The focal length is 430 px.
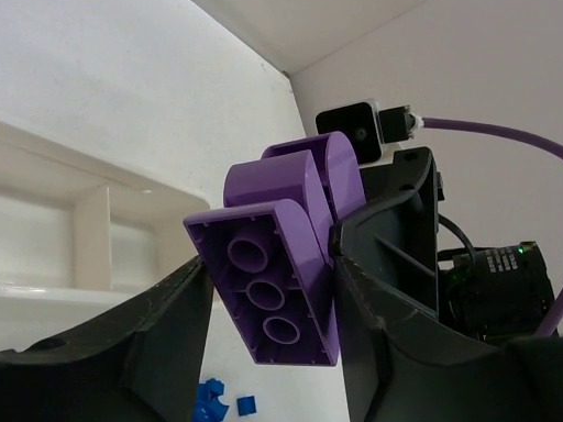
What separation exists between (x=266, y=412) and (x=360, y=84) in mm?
627

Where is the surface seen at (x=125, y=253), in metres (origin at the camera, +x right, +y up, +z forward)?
(-0.122, -0.033, 0.342)

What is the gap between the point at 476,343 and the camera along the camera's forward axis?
0.07 m

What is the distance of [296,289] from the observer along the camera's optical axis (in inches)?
5.60

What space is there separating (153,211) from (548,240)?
1.948 feet

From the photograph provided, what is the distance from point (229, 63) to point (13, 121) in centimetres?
45.2

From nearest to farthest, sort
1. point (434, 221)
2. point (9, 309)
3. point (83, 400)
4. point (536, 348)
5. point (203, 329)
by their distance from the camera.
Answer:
point (536, 348)
point (83, 400)
point (203, 329)
point (434, 221)
point (9, 309)

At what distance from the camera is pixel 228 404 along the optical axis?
383mm

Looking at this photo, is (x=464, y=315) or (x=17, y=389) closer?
(x=17, y=389)

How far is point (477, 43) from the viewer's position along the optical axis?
0.73 metres

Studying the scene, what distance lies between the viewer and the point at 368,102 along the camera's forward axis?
0.28 m

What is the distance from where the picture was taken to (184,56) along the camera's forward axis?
539 mm

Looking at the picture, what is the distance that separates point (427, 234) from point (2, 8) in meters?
0.35

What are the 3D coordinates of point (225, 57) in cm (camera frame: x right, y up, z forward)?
(-8.2, 22.8, 64.4)

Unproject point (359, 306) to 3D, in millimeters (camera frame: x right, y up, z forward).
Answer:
(18, -22, 100)

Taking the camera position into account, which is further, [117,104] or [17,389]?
[117,104]

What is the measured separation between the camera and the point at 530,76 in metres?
0.68

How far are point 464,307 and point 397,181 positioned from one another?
10.8 cm

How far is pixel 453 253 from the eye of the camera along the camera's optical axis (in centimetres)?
29.4

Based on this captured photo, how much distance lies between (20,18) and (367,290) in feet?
1.21

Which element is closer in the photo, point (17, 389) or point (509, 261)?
point (17, 389)

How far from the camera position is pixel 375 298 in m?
0.10

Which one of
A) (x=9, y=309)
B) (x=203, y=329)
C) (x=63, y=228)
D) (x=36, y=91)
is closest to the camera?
(x=203, y=329)
